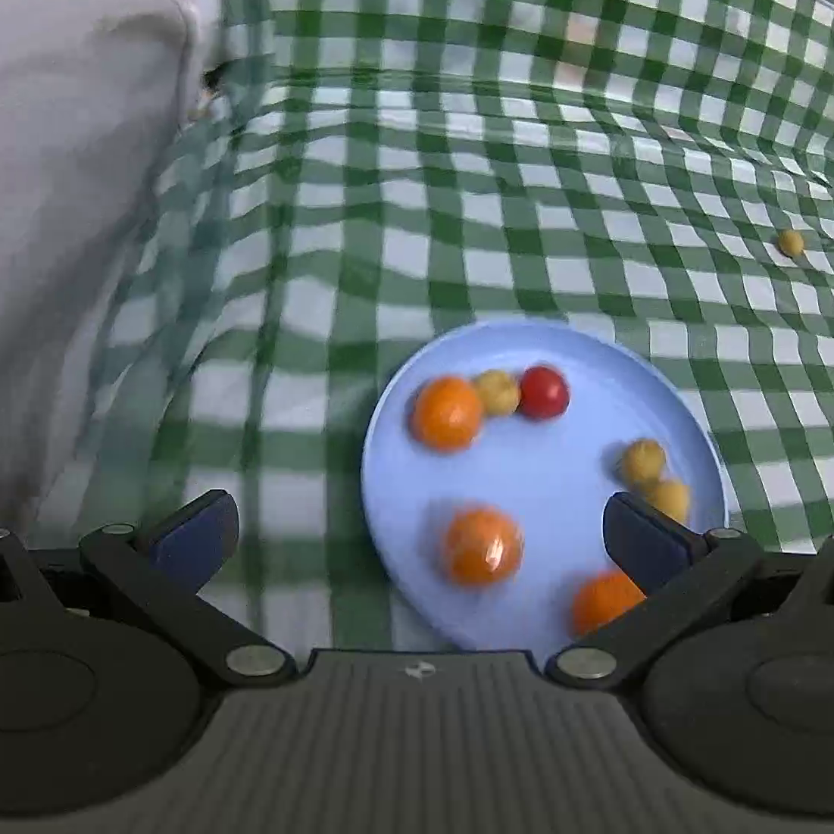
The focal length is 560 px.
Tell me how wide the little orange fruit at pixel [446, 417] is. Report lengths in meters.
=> Approximately 0.034m.
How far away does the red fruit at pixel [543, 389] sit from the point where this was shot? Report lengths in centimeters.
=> Approximately 29.5cm.
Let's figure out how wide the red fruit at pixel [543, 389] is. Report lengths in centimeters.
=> Approximately 2.7cm.
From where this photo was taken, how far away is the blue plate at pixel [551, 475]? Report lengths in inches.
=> Approximately 11.3in.
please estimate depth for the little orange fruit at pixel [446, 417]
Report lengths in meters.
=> Approximately 0.275m.
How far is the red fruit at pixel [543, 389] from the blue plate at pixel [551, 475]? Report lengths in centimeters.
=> Approximately 4.6cm.
